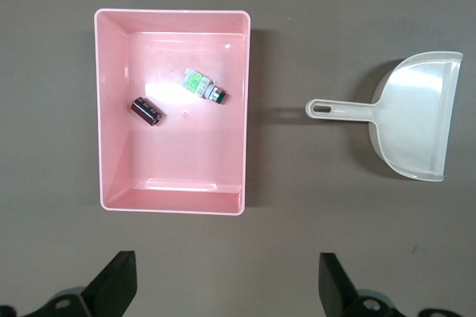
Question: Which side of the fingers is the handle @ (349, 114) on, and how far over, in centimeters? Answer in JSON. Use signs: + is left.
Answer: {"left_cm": -18.1}

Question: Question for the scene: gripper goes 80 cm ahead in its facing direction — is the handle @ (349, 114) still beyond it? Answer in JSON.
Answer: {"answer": false}

